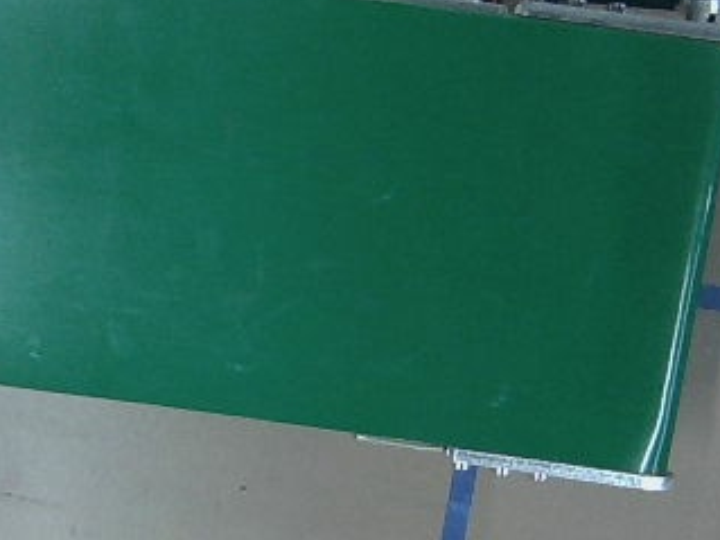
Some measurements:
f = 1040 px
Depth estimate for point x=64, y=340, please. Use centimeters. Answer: 36.3 cm
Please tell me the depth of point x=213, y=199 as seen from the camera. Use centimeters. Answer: 36.2 cm
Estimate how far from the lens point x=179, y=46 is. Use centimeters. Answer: 35.8 cm
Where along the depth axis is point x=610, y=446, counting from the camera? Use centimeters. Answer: 37.2 cm
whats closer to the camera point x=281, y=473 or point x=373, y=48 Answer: point x=373, y=48
